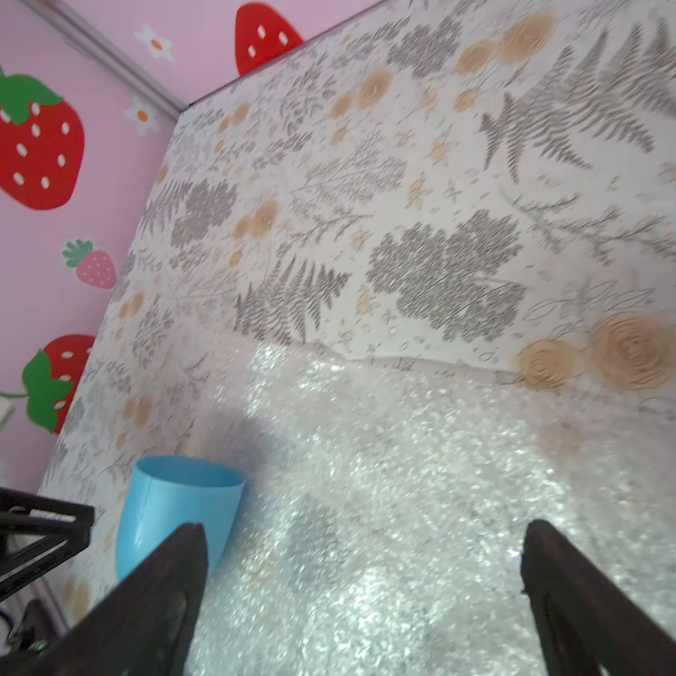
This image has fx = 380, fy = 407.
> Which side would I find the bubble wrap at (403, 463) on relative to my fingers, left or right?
right
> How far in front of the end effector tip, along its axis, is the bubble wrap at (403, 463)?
12.3 cm
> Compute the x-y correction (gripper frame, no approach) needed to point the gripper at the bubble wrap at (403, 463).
right 2.6 cm / down 9.4 cm
